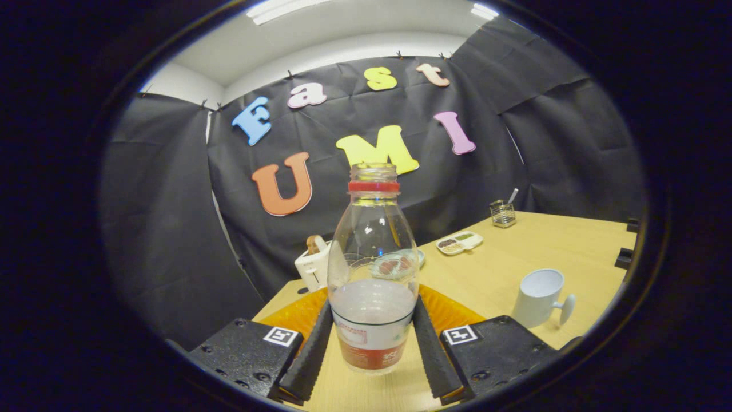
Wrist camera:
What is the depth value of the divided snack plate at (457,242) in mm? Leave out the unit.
614
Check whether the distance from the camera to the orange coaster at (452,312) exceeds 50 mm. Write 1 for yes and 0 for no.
1
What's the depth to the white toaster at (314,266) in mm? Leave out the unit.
528
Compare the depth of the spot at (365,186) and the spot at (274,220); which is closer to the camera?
spot at (365,186)
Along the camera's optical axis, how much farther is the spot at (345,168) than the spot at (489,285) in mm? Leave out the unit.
507
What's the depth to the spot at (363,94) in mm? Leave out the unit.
840
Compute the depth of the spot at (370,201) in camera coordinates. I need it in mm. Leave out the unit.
103
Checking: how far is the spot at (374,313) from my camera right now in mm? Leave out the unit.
94
